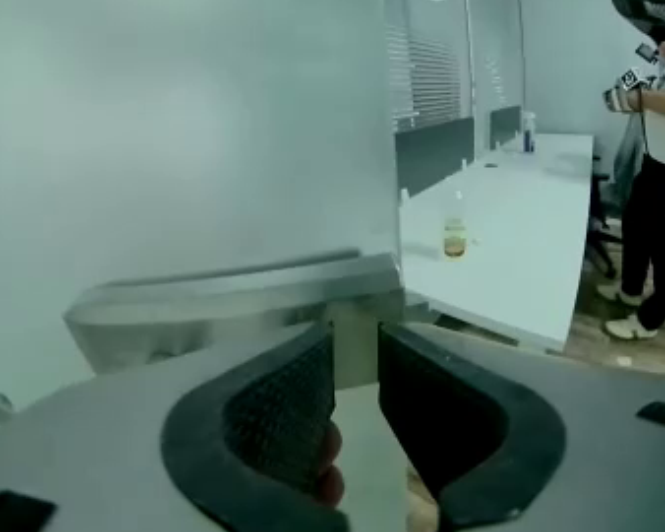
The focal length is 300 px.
Question: is the spot at x=488, y=6 nearer to camera compared to the spot at x=479, y=221
[A] No
[B] Yes
Answer: A

Question: Is the spot at x=545, y=87 more than 800 mm from where the picture was taken?
[A] No
[B] Yes
Answer: B

Question: quick q: the spot at x=453, y=48 farther from cam than the spot at x=620, y=255?
[A] Yes
[B] No
Answer: B

Question: Which one is more distant from the lens: the spot at x=526, y=127 or the spot at x=573, y=164?
[A] the spot at x=526, y=127
[B] the spot at x=573, y=164
Answer: A

Question: Next, the distance between the spot at x=526, y=127 and the spot at x=545, y=87.
[A] 425 mm
[B] 929 mm
Answer: B

Question: dist the spot at x=488, y=6 to the spot at x=620, y=255?
[A] 1840 mm
[B] 3898 mm
[C] 8255 mm
Answer: A

